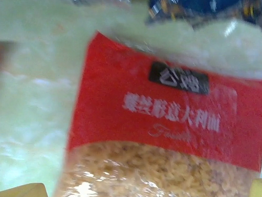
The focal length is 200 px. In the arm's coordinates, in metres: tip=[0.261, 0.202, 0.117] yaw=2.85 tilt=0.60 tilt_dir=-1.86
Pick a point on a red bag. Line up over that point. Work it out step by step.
Red bag: pixel (169, 121)
Spot straight below the gripper: (148, 174)
Offset right in the picture ≈ 0.017 m
Offset up in the picture ≈ 0.037 m
Picture right, in the arm's axes = (cos(yaw), sin(yaw)) = (cos(2.85), sin(2.85)) = (-0.958, 0.287)
Picture up, in the arm's axes = (-sin(yaw), cos(yaw)) = (-0.287, -0.958)
Move = offset right · picture right + offset up · picture up = 0.017 · (-0.958, 0.287) + 0.037 · (-0.287, -0.958) = (-0.027, -0.031) m
New position = tip + move = (0.261, 0.202) + (-0.027, -0.031) = (0.234, 0.171) m
Length of the move = √((-0.027)² + (-0.031)²) = 0.041 m
Lined up already (within 0.02 m)? 0.041 ≥ 0.02, so no
